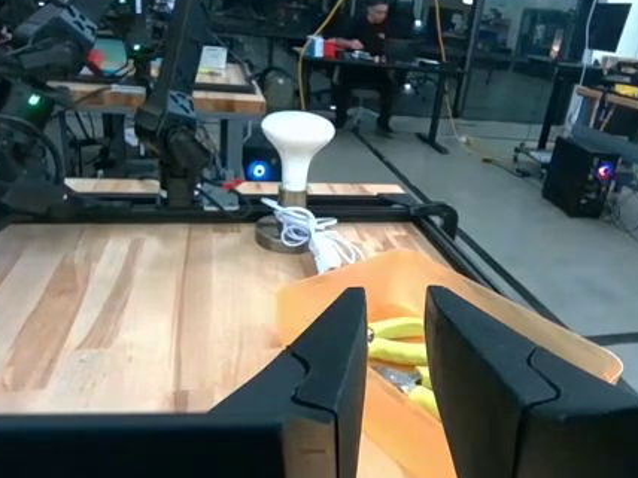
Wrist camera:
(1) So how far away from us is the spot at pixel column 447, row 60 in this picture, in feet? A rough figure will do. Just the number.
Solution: 15
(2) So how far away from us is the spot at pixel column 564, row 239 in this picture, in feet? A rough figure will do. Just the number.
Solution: 9
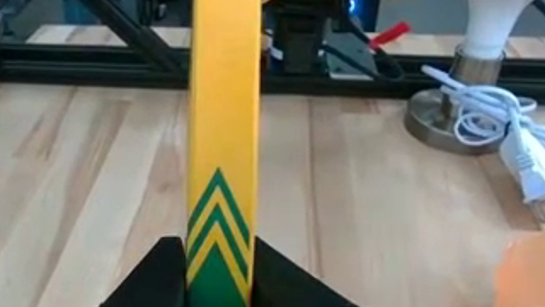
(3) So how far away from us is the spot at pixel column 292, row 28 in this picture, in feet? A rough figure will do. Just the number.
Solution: 2
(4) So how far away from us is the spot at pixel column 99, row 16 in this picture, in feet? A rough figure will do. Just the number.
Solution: 2
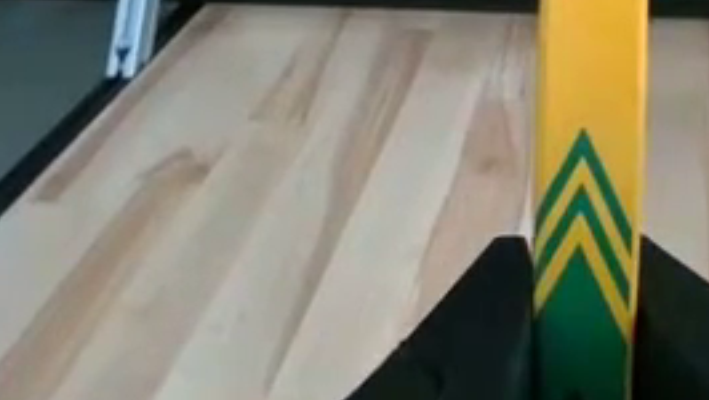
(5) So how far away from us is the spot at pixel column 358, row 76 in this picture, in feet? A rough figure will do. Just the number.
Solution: 2
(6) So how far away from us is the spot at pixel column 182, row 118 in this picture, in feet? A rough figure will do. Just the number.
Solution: 2
